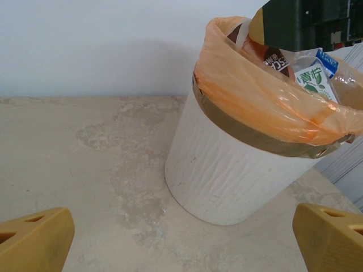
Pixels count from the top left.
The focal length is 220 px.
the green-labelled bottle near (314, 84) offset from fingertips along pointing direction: 198 mm
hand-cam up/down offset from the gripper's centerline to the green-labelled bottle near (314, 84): up: 10 mm
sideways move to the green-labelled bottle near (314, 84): right: 162 mm
